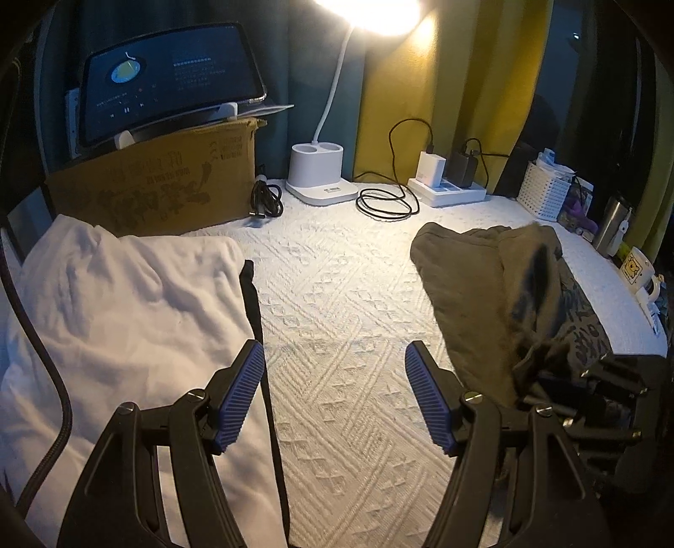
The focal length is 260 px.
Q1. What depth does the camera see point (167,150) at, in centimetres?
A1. 20.9cm from the camera.

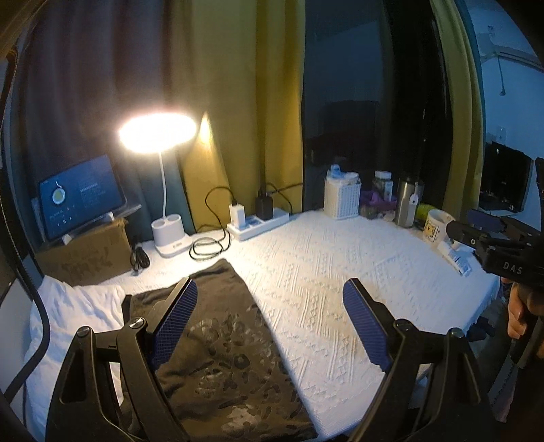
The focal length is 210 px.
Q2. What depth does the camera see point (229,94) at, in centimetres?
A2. 43.4cm from the camera.

